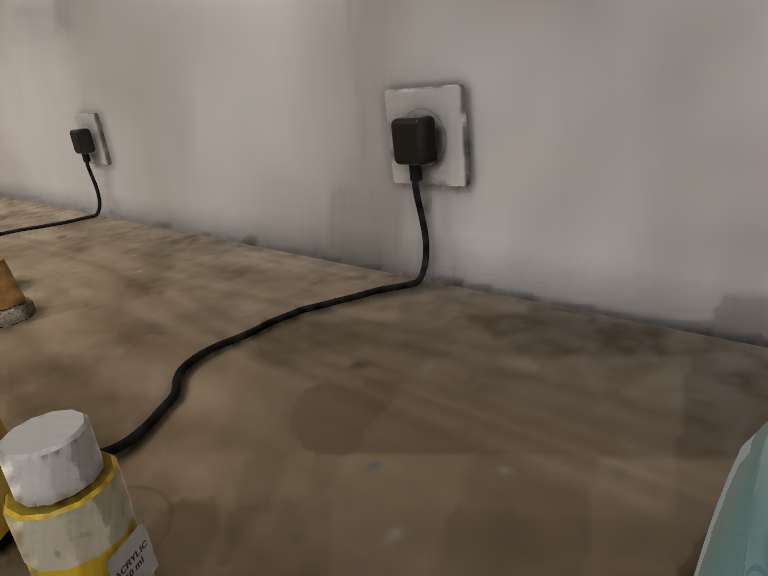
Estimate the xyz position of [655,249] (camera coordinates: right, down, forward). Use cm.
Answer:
(19.5, -2.8, 41.7)

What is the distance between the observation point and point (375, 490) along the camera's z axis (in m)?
0.287

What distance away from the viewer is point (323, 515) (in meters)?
0.275

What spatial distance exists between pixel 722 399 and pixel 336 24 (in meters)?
0.446

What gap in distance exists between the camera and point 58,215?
1.080m

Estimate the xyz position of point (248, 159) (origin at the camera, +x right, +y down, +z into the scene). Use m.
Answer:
(-0.166, -0.157, 0.712)

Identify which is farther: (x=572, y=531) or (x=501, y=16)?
(x=501, y=16)

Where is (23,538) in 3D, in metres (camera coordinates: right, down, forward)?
(-0.116, 0.080, 0.187)

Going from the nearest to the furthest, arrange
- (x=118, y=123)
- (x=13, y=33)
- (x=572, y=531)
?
(x=572, y=531) → (x=118, y=123) → (x=13, y=33)

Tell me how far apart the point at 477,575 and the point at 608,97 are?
0.323 m

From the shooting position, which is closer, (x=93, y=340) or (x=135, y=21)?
(x=93, y=340)

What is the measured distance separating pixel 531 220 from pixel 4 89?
1.214 m

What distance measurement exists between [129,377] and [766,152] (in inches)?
17.83

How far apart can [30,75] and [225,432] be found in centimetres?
104.5

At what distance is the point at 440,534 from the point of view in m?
0.256

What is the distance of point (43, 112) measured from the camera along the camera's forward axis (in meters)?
1.104

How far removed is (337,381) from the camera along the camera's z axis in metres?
0.391

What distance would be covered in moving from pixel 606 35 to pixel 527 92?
6.9 centimetres

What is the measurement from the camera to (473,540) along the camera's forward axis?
0.251 m

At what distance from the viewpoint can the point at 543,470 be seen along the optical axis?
287 millimetres

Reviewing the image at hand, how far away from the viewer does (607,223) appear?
435 mm

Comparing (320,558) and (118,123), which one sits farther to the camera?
(118,123)

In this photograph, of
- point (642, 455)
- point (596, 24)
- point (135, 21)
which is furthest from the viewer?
point (135, 21)
